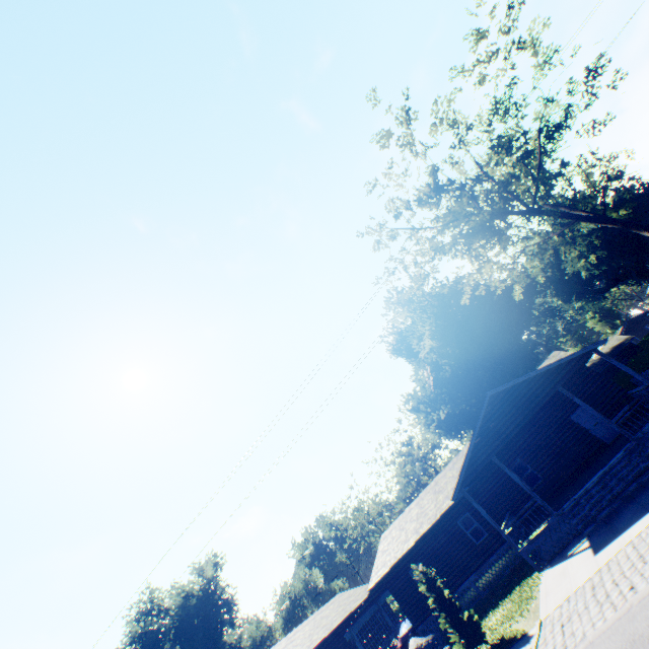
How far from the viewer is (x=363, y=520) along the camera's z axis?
70.3m

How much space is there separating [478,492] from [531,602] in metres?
8.74

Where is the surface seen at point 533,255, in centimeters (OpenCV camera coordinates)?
(3620, -1201, 5609)

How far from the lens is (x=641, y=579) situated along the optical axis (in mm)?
8461

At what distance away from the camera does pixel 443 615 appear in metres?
13.9

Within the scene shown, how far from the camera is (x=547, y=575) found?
14250 millimetres

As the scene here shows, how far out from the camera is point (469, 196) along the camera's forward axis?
18.2 metres

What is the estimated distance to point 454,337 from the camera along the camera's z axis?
3916 centimetres

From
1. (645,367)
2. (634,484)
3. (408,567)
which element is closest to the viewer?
(634,484)

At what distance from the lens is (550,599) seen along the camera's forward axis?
12078 mm

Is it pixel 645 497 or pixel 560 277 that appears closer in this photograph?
pixel 645 497

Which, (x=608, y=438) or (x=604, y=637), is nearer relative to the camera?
(x=604, y=637)

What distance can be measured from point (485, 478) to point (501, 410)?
6.76m

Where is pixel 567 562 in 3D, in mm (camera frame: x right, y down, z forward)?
(10157, 9944, 13570)

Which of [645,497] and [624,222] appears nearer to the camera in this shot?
[645,497]

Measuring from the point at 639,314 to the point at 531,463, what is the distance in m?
84.0

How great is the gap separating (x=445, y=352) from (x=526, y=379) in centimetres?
1991

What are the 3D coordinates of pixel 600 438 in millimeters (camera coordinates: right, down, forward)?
(16286, 6724, 19125)

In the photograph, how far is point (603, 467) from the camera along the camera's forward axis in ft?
49.3

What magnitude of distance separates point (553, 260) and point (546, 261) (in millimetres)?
1154

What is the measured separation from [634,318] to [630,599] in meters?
96.1

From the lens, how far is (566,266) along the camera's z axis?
50.3 metres

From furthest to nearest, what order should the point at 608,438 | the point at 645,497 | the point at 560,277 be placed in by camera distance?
1. the point at 560,277
2. the point at 608,438
3. the point at 645,497
